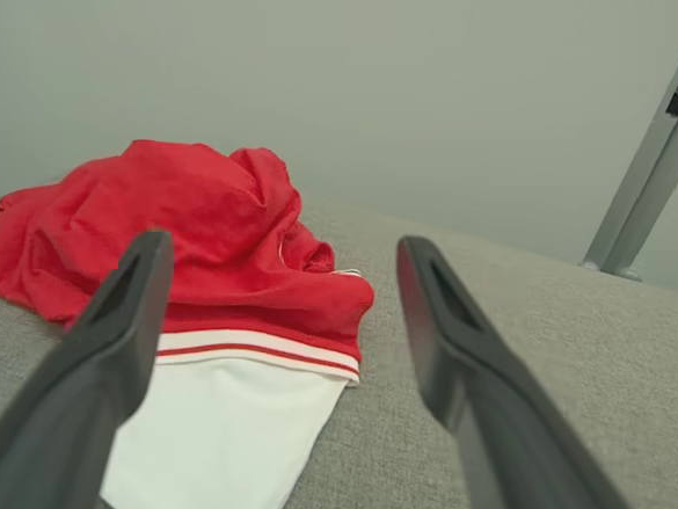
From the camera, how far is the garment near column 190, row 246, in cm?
About 29.6 centimeters
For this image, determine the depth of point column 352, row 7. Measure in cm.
About 59.9 centimeters
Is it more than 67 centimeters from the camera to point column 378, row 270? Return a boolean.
False
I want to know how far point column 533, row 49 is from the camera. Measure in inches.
About 25.6 inches
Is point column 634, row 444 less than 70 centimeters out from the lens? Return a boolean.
True
